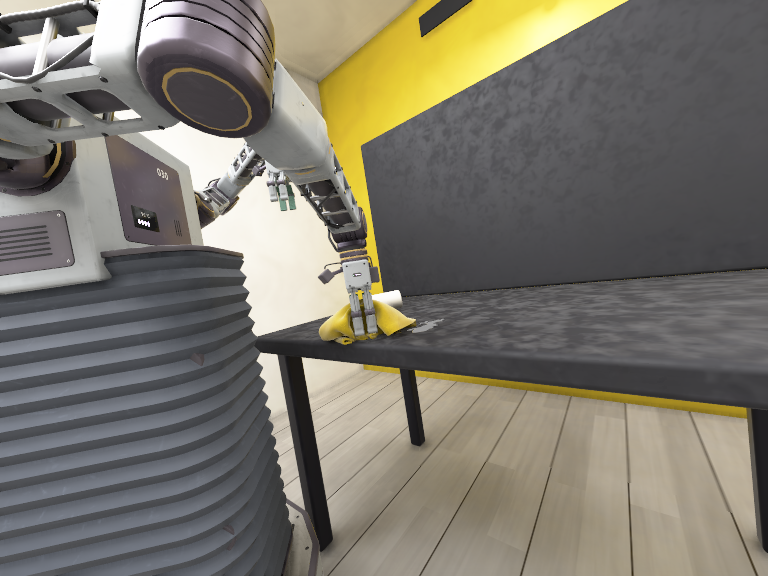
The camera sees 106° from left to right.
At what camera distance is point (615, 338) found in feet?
1.38

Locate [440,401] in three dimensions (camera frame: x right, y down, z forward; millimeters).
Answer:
(365, 732, 1881)

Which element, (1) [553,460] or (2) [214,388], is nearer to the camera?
(2) [214,388]

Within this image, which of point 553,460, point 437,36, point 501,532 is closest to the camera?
point 501,532

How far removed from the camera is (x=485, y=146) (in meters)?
1.13

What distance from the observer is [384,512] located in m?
1.08

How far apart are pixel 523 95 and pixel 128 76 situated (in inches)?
46.07

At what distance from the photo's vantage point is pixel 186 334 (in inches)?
19.14

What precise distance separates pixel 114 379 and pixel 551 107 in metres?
1.35

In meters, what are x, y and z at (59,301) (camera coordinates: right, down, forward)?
(-0.492, 0.020, 0.442)

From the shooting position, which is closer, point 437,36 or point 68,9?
point 68,9

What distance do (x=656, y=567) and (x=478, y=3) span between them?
8.487 feet

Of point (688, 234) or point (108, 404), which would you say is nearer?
point (108, 404)

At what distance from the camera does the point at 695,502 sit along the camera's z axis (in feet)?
3.07

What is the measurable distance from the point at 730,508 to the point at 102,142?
183.3 cm

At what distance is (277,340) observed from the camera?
0.84 metres

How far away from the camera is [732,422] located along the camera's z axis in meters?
1.27

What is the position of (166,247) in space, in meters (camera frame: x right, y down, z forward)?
(-0.348, -0.065, 0.466)

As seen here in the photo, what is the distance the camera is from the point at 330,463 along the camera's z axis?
4.669 feet

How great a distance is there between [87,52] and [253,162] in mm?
795

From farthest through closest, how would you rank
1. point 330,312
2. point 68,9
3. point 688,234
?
point 330,312, point 688,234, point 68,9

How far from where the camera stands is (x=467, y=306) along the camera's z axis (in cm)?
89.5

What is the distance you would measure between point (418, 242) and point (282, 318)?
1.26 m
